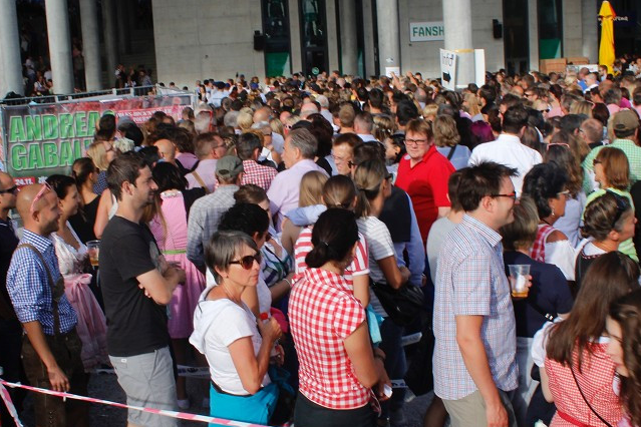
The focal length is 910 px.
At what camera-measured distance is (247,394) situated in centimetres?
447

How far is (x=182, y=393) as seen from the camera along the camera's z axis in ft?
23.3

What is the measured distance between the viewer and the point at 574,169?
7.49 meters

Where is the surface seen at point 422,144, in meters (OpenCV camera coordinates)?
(0.84, -0.57, 7.52)

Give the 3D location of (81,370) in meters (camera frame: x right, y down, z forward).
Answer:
(-1.51, 0.99, 5.74)

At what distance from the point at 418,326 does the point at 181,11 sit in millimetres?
26689

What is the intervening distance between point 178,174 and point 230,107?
294 inches

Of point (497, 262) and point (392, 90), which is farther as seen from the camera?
point (392, 90)

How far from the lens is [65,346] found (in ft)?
18.1

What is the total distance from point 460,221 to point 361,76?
91.3 feet

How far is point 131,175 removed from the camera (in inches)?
202

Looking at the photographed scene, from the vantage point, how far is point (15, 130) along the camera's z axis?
1499cm

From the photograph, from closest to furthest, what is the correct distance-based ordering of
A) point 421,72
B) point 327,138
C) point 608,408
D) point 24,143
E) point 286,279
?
1. point 608,408
2. point 286,279
3. point 327,138
4. point 24,143
5. point 421,72

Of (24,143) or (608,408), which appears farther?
(24,143)

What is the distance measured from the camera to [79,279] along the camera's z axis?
617 cm

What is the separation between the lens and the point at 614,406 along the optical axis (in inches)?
152

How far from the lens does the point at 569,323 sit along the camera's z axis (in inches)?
156

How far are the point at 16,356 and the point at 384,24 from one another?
2148 centimetres

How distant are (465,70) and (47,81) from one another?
63.5 feet

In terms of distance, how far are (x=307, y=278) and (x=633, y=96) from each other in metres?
8.48

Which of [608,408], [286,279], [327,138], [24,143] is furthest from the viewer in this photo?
[24,143]

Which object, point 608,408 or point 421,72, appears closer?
point 608,408

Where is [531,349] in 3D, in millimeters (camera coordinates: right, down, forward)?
(1091, 704, 4776)
